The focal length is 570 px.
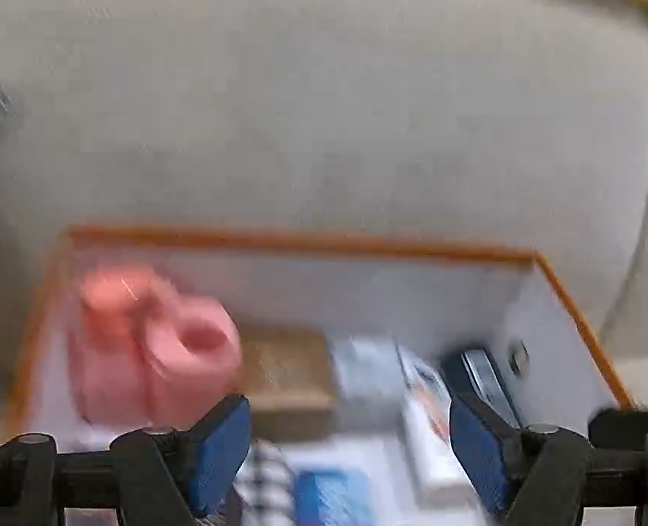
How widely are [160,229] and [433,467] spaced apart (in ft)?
0.68

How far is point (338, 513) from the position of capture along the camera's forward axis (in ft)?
0.96

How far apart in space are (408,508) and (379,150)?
21.8 cm

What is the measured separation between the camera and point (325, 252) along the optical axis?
0.33 metres

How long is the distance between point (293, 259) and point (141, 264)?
8.9cm

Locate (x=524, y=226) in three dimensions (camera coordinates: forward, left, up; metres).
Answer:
(0.389, -0.142, 0.027)

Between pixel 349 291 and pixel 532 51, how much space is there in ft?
0.68

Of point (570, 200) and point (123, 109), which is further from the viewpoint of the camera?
point (570, 200)

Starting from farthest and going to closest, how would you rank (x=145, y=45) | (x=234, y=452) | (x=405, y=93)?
(x=405, y=93)
(x=145, y=45)
(x=234, y=452)

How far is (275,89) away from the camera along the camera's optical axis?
0.32 metres

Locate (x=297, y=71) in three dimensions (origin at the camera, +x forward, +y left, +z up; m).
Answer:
(0.317, 0.016, 0.111)

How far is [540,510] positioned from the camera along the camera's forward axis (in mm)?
72

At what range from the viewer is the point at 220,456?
0.11 meters

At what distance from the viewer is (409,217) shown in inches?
14.34

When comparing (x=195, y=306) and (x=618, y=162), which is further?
(x=618, y=162)

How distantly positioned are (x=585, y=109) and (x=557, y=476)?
0.36 m

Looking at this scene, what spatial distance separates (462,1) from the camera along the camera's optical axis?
1.107 ft

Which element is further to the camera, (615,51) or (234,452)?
(615,51)

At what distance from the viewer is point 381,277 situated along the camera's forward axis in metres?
0.35

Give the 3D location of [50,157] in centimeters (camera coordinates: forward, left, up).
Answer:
(29.5, 15.6, 6.0)

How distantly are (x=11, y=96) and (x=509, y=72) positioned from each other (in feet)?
1.01

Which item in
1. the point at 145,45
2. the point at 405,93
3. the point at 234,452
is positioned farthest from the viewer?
the point at 405,93

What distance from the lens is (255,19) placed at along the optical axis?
303 mm
